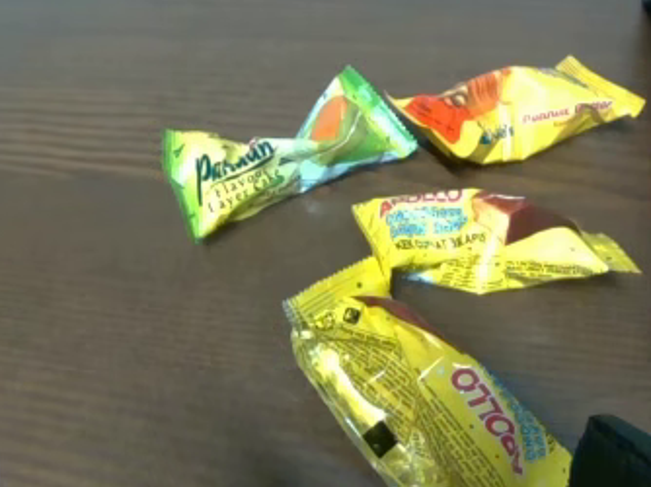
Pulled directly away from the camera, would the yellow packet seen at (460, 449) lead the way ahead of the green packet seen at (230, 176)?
no
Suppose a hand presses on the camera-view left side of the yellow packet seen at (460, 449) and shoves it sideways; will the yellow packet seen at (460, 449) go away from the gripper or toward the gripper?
away from the gripper
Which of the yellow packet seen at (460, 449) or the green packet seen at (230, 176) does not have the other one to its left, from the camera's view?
the green packet
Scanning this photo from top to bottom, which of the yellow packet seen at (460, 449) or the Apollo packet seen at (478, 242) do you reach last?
the yellow packet
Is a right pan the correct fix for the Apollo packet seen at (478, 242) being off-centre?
yes
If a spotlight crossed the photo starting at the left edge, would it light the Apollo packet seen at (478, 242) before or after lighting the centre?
after
